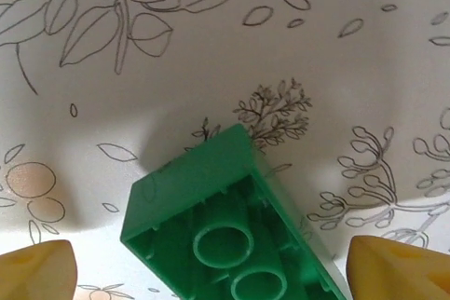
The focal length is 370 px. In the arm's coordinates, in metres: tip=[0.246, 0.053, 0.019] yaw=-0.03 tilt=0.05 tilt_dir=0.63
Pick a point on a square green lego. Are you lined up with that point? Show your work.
Square green lego: at (211, 220)
Spot straight below the gripper: (212, 255)
Error right in the image ≈ -0.001 m
Error up in the image ≈ 0.020 m
Image right, in the arm's axes = (cos(yaw), sin(yaw)) = (cos(-0.03), sin(-0.03)) = (1.000, -0.030)
Image up, in the arm's axes = (-sin(yaw), cos(yaw)) = (0.030, 1.000)
Move = error right · image right + error up · image up = -0.001 · (1.000, -0.030) + 0.020 · (0.030, 1.000) = (0.000, 0.020) m
New position = tip + move = (0.246, 0.053) + (0.000, 0.020) = (0.246, 0.073) m
Length of the move = √(0.000² + 0.020²) = 0.02000 m
Lined up (within 0.02 m)? 0.02000 ≥ 0.02, so no
